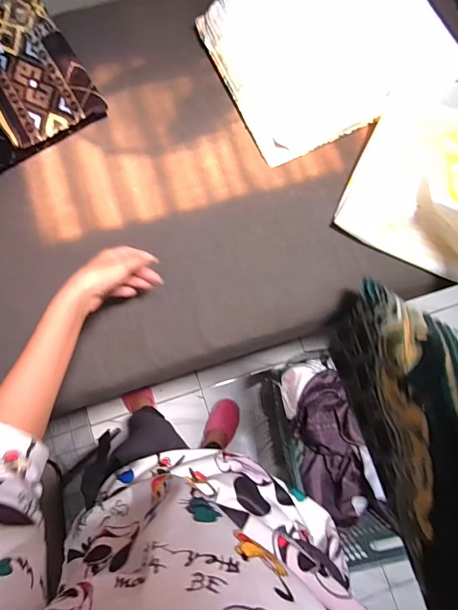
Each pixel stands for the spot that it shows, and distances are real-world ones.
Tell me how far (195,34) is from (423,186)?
0.489m

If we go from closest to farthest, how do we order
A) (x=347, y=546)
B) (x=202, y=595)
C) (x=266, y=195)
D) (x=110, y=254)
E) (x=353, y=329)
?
(x=202, y=595) < (x=110, y=254) < (x=353, y=329) < (x=266, y=195) < (x=347, y=546)

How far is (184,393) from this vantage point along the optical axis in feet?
4.336

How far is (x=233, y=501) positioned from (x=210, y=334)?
0.260 m

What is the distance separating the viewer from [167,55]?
2.189 feet

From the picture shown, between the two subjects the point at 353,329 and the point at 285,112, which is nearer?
the point at 353,329

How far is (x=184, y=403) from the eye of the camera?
51.80 inches

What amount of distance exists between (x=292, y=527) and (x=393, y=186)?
0.532 m

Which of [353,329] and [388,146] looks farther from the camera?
[388,146]

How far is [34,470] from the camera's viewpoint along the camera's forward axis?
13.43 inches

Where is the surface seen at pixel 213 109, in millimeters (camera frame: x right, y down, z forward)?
(-31, -353, 666)

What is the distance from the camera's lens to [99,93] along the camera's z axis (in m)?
0.614

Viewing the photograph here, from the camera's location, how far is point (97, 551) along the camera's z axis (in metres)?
0.329

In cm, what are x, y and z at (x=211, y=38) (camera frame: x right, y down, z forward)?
(-3.5, -48.6, 67.0)

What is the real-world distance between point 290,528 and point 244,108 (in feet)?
2.135

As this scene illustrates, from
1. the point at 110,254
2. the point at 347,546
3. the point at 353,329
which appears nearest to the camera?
the point at 110,254

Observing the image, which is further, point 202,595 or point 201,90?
point 201,90

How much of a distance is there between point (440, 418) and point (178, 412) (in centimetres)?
102.9

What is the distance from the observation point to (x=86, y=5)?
0.636m

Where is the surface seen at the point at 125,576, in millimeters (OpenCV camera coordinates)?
(-64, 163, 224)

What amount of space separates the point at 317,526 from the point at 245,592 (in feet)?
1.006

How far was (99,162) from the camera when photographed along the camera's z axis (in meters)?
0.615

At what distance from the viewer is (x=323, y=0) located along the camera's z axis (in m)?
0.697
